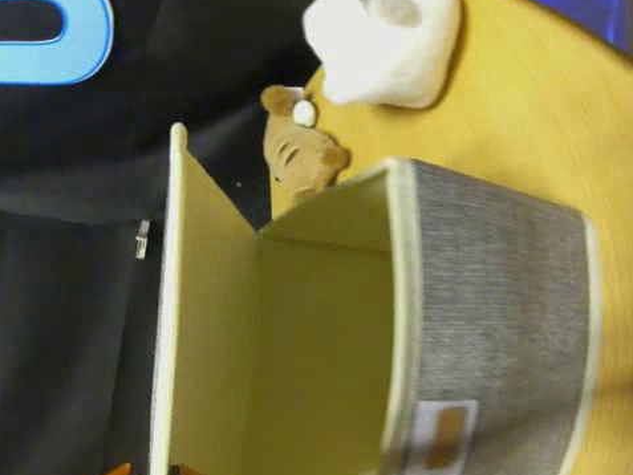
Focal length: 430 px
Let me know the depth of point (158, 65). 66.9 cm
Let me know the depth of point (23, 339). 86.5 cm
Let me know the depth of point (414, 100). 39.5 cm
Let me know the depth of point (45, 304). 92.5 cm
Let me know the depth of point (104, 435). 86.6 cm
